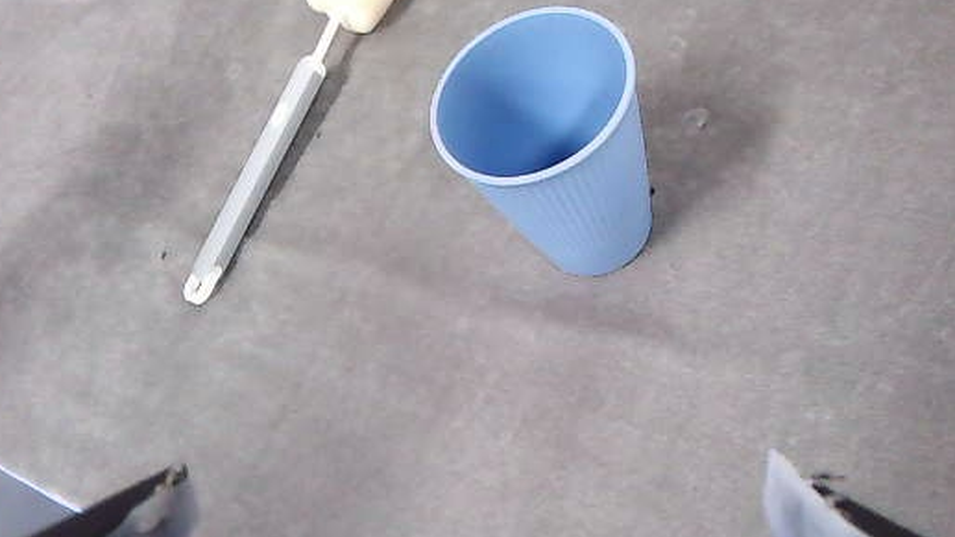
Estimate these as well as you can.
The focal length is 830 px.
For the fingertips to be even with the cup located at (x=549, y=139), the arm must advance 29.1 cm.
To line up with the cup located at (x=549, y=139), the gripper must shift right.
